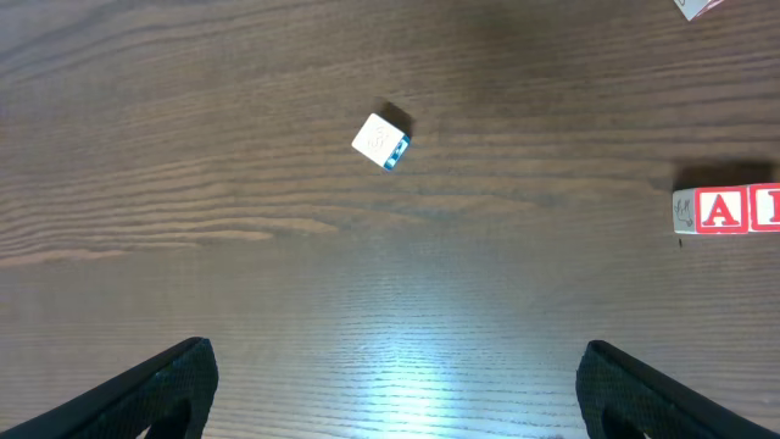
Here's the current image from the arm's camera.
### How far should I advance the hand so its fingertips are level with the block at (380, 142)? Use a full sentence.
The along-axis distance from the fingertips to the block at (380, 142) works out to 22.2 cm.

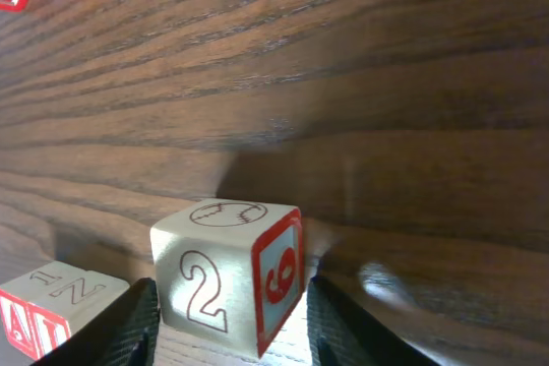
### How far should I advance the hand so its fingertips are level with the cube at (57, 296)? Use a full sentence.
The along-axis distance from the fingertips to the cube at (57, 296) works out to 3.2 cm.

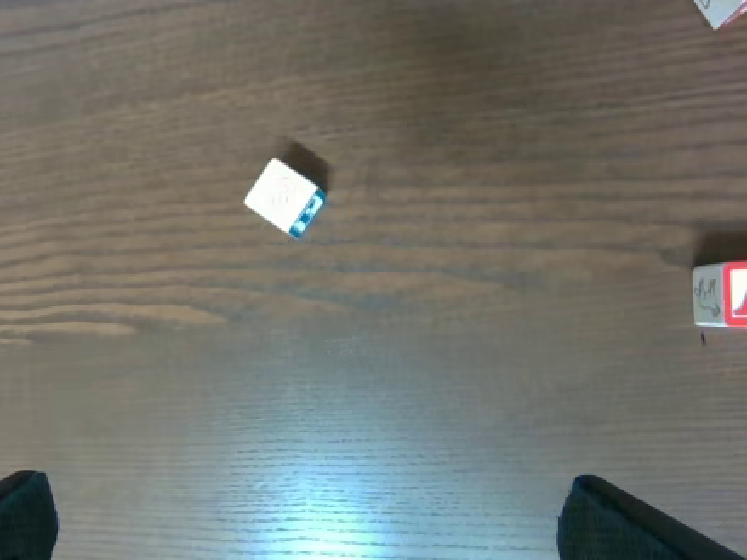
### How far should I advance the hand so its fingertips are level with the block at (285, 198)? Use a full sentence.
The along-axis distance from the fingertips to the block at (285, 198) works out to 22.1 cm.

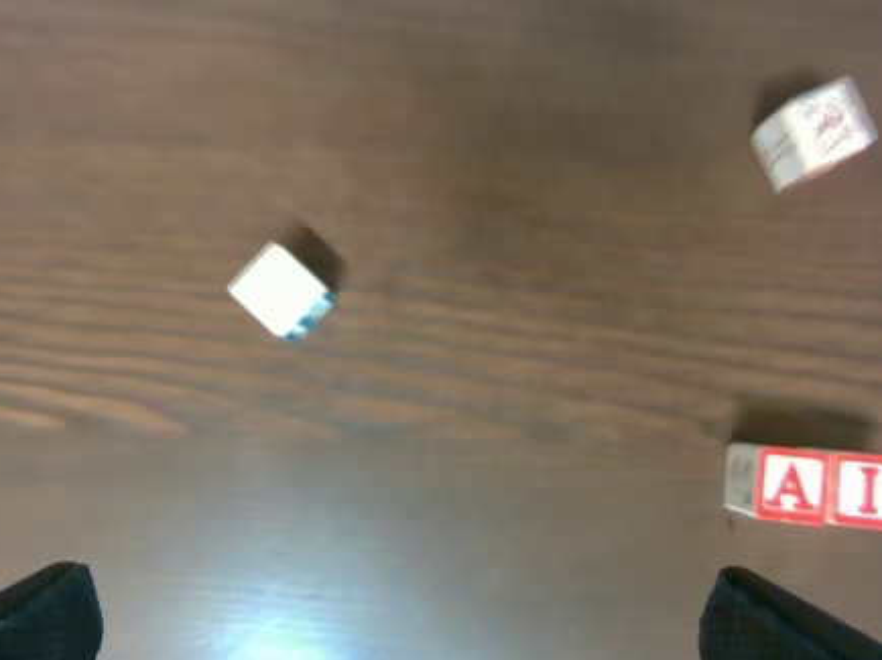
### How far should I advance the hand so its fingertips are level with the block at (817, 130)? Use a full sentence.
The along-axis distance from the fingertips to the block at (817, 130) works out to 22.5 cm.

